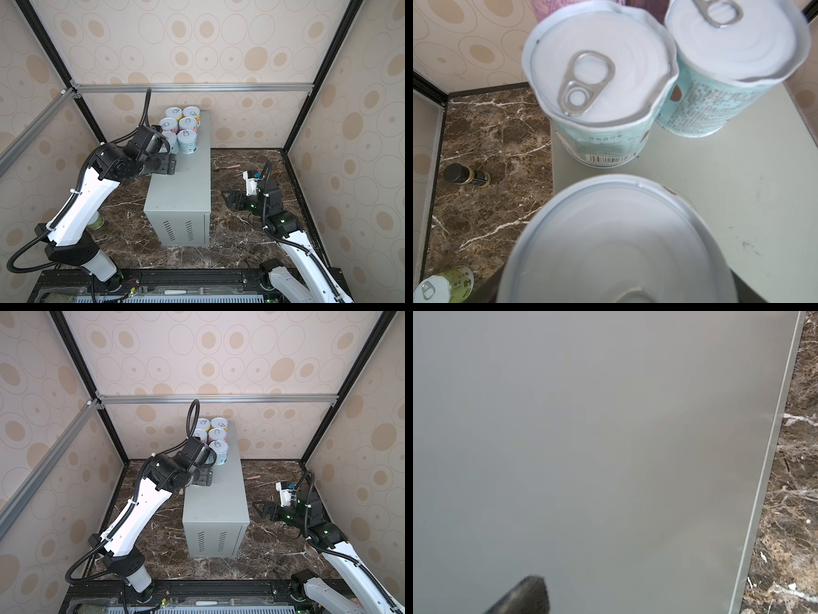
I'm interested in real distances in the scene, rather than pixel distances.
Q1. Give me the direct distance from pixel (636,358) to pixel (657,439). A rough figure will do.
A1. ~51mm

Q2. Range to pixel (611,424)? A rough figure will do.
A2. ~175mm

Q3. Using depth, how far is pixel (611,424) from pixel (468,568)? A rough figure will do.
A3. ~83mm

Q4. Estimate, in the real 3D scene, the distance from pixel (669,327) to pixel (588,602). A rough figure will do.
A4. ~158mm

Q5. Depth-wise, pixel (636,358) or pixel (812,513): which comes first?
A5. pixel (636,358)

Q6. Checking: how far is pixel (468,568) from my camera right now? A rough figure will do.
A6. ~142mm

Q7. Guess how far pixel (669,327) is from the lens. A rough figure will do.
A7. ~192mm

